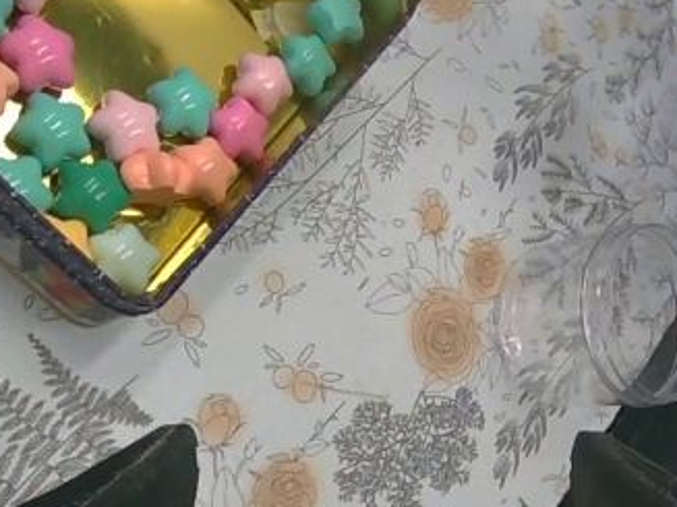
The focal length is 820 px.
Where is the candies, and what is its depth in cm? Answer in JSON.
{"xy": [11, 34], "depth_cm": 24.5}
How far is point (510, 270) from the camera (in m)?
0.40
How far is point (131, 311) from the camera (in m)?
0.23
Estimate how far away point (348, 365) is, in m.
0.33
